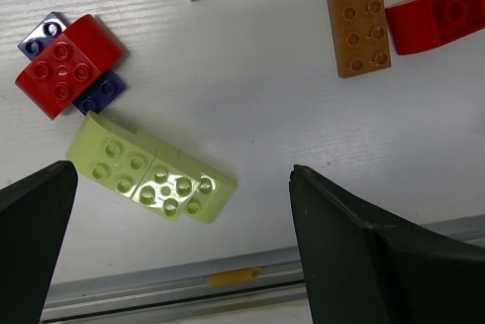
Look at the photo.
Which is nearer the right edge of the frame, the long yellow-green lego at (133,163) or the red lego at (438,16)? the red lego
In the camera view, does sliding the long yellow-green lego at (133,163) away from the red lego at (438,16) mean moving it left or right? left
